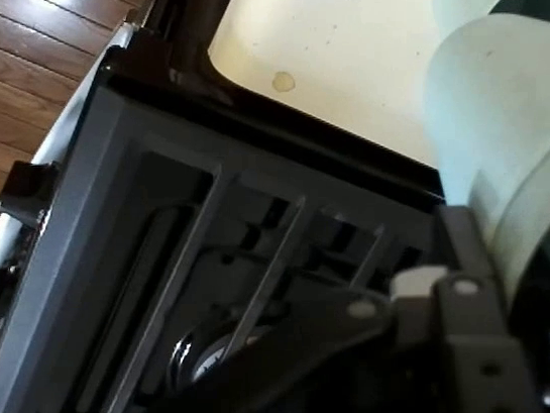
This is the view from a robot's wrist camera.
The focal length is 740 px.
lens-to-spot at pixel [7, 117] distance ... 146.4 centimetres
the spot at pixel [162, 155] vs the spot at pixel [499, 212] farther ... the spot at pixel [162, 155]
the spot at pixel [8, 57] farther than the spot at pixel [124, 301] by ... 91.1 centimetres
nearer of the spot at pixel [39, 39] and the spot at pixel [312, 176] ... the spot at pixel [312, 176]
